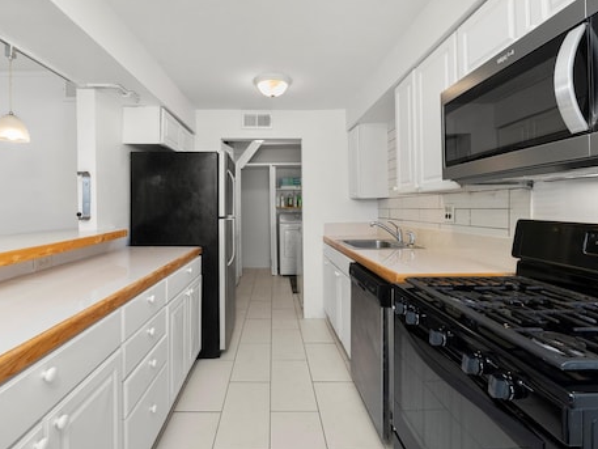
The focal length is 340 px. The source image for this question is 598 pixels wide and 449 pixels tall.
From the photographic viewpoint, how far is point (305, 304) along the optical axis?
12.9 ft

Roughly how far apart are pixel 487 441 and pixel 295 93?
303 cm

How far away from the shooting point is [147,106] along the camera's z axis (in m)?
2.69

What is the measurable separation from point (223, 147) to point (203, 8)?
204 centimetres

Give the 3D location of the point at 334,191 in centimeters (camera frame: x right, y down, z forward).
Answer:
(38, -39, 394)

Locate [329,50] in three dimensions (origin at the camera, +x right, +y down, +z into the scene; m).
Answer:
(0.21, -1.26, 2.43)

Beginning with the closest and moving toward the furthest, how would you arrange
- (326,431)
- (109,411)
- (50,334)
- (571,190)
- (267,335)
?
1. (50,334)
2. (109,411)
3. (571,190)
4. (326,431)
5. (267,335)

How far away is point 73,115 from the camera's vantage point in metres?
3.07

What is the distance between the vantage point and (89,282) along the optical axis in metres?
1.47

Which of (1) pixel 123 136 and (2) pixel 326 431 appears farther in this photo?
(1) pixel 123 136

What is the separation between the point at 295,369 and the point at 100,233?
67.9 inches

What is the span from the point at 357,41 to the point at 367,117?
96 cm

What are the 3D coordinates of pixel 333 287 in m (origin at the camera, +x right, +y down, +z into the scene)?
(0.29, 0.56, 3.18)

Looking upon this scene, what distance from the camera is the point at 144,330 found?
5.11 feet

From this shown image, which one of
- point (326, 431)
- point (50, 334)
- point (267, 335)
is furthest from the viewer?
point (267, 335)

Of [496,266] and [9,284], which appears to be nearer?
[9,284]

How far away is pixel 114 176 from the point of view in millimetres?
2533

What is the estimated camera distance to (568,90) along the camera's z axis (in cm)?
90

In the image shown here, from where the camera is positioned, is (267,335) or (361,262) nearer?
(361,262)

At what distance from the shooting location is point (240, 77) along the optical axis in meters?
2.84

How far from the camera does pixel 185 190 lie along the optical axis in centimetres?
275

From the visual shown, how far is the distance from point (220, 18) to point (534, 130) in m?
1.73

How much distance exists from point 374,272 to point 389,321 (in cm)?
31
